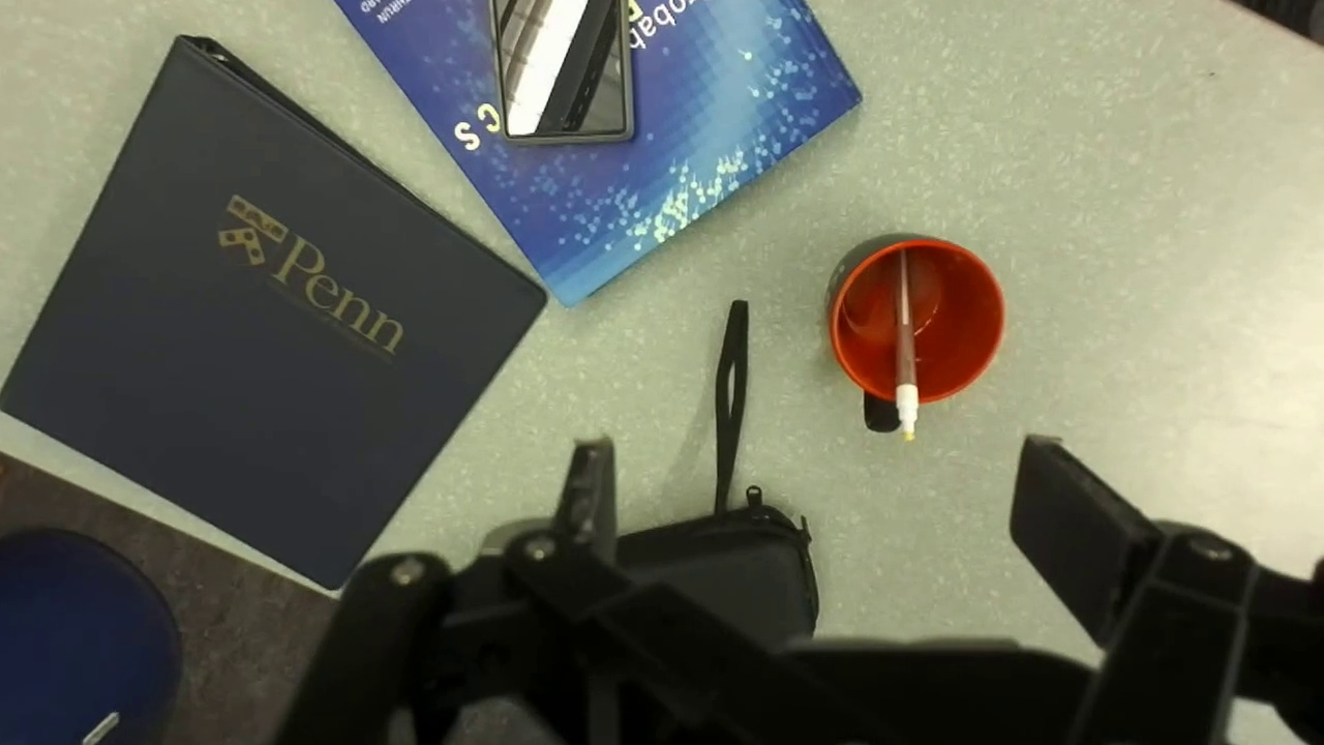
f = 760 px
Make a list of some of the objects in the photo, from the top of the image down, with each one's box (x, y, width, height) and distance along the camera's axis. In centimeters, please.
blue book: [336, 0, 525, 306]; 42.1 cm
smartphone: [491, 0, 143, 144]; 42.0 cm
dark blue binder: [0, 37, 545, 550]; 50.5 cm
red and black mug: [826, 234, 178, 170]; 44.1 cm
black zippered pouch: [616, 300, 203, 347]; 48.6 cm
blue stool: [0, 530, 182, 215]; 139.1 cm

